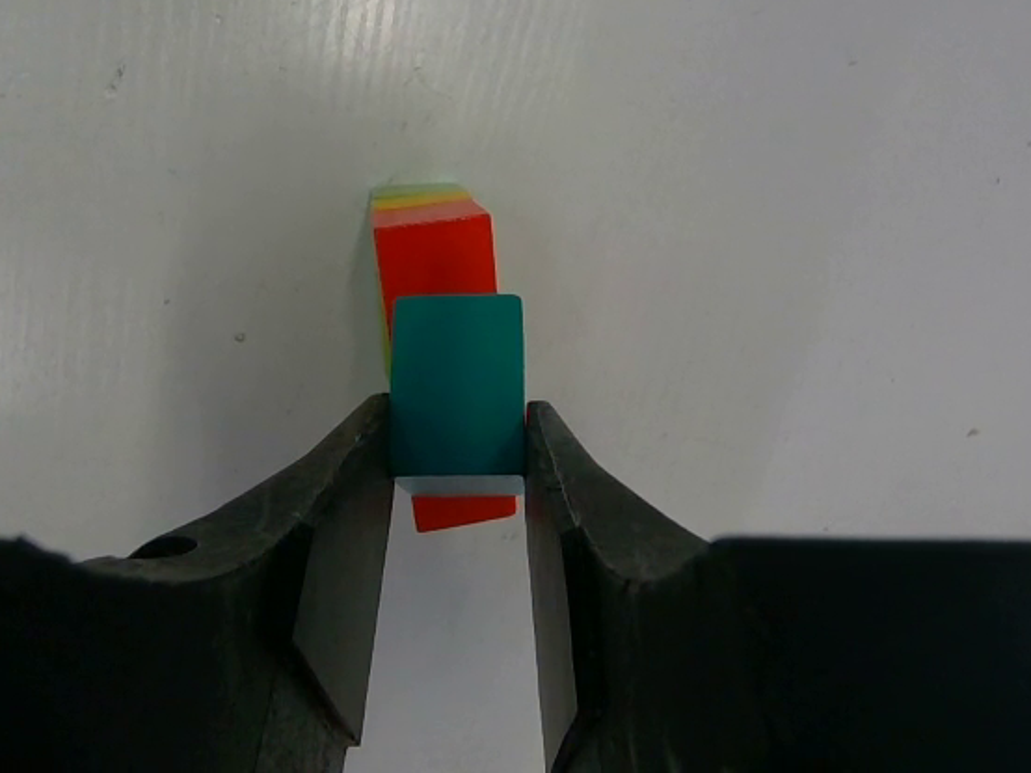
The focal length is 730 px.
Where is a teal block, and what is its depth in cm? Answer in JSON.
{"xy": [456, 410], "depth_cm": 14.0}
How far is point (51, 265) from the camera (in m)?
0.201
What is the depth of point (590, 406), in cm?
24.5
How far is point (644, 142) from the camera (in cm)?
22.3
